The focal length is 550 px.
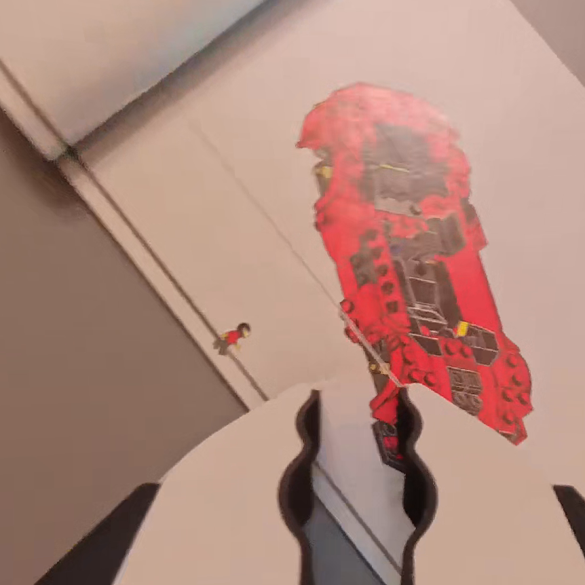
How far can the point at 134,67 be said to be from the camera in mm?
173

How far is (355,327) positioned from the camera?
150 millimetres

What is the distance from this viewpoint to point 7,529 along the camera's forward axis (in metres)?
0.150

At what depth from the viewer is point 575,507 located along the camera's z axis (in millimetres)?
78

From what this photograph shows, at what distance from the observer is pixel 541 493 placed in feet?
0.270

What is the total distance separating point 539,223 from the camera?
15.0cm
